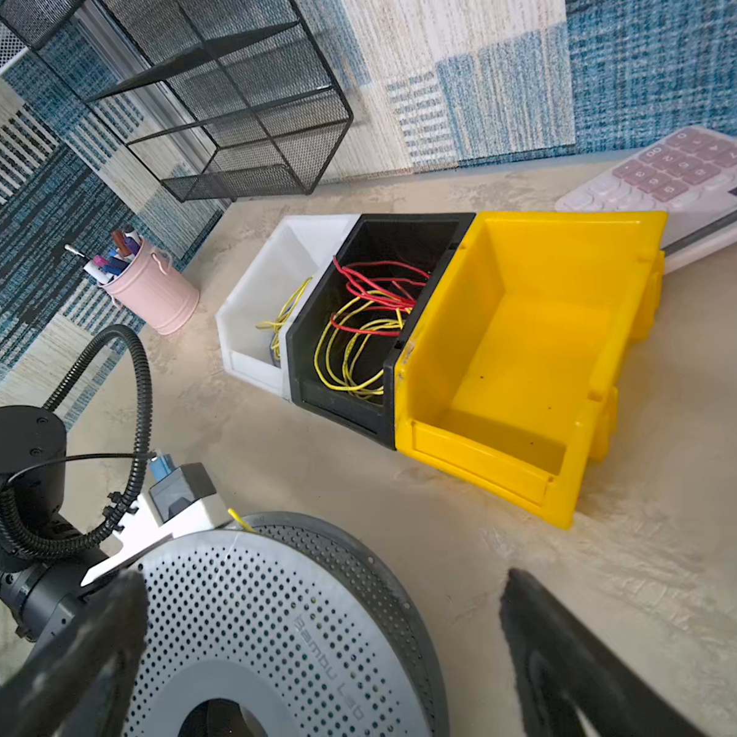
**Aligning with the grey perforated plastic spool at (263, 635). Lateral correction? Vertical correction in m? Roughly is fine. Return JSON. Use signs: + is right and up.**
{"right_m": -0.03, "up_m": -0.11}

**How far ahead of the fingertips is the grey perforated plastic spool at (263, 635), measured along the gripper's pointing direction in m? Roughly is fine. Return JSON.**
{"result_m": 0.06}

